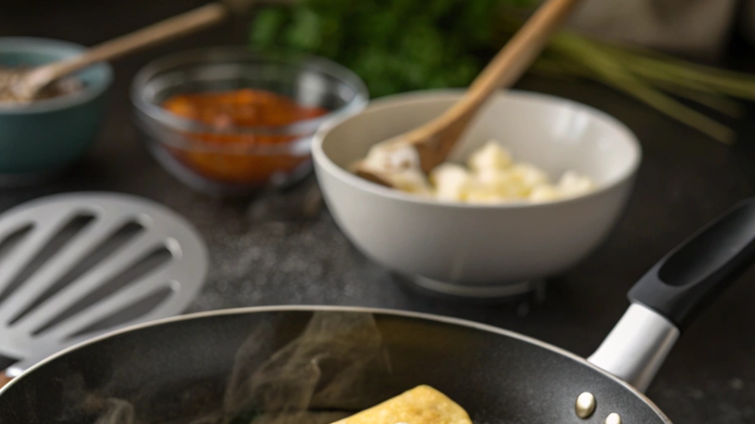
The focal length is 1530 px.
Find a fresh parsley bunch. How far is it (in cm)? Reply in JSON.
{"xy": [397, 21], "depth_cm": 90.8}
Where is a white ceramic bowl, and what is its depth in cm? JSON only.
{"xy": [480, 227], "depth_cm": 70.2}
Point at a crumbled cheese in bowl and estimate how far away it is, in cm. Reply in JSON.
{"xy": [483, 179], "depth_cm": 74.7}
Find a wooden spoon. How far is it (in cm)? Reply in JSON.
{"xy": [119, 48], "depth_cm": 85.2}
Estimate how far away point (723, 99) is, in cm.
101.1
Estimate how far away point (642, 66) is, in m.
1.03
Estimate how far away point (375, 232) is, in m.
0.72
